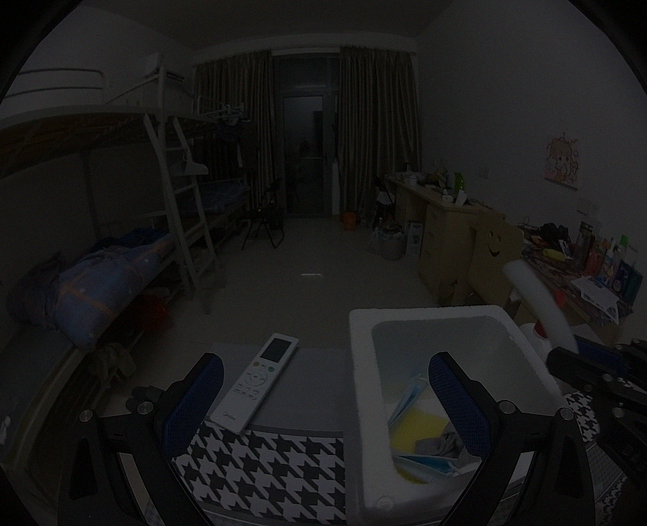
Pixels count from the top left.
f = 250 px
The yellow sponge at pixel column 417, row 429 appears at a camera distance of 9.5 inches.
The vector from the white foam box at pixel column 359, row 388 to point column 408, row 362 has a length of 4.1 inches.
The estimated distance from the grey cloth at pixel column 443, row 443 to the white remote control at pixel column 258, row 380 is 9.8 inches.
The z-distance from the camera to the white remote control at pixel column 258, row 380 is 12.6 inches.
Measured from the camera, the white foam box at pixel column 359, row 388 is 6.0 inches away.
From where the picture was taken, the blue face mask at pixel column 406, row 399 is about 9.5 inches away.
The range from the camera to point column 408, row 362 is 9.3 inches.
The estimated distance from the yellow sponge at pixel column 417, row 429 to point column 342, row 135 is 139.9 inches.
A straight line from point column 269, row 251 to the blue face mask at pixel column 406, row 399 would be 101.2 inches long.
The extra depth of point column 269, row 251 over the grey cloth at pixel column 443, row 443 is 97.5 inches.
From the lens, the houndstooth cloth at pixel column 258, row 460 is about 9.1 inches away.
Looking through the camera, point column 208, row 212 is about 99.9 inches away.
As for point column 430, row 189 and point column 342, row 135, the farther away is point column 342, row 135.
